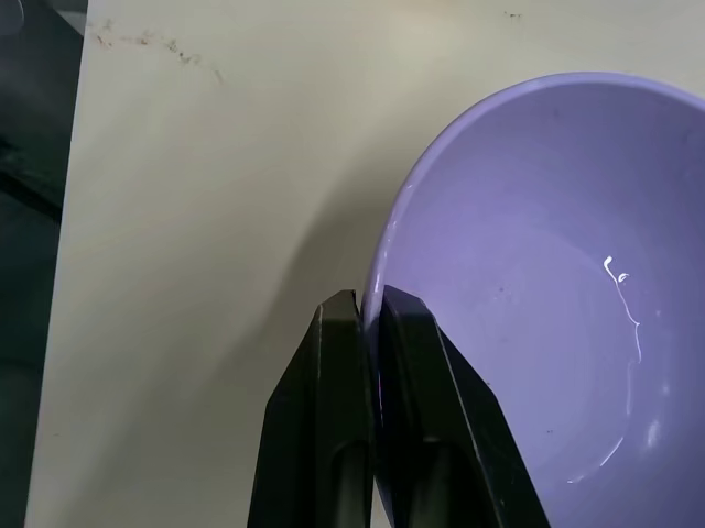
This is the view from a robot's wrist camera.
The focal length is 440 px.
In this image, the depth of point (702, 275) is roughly 5.3 inches.
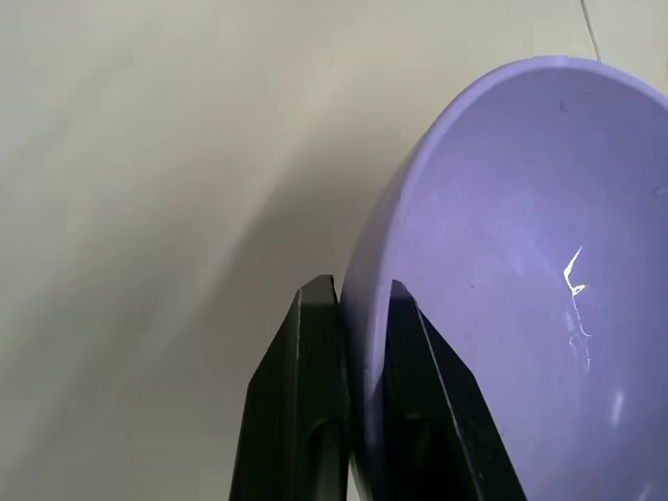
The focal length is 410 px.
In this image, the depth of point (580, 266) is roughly 5.7 inches.
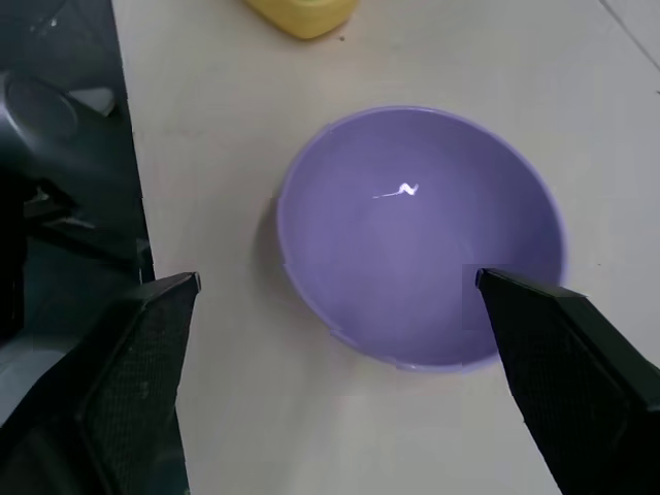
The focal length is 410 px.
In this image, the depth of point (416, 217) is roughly 9.3 inches.
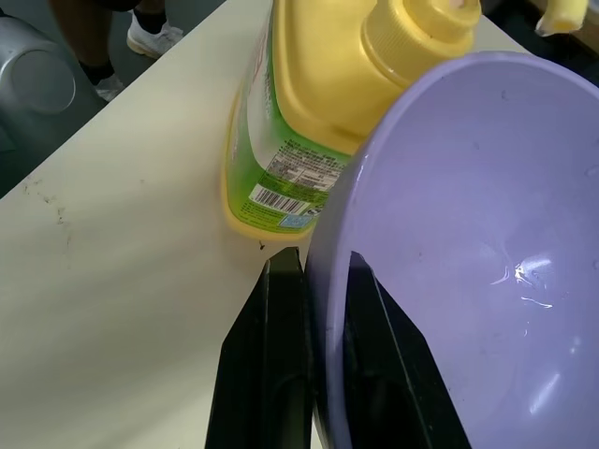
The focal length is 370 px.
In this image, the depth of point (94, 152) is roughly 9.3 inches.
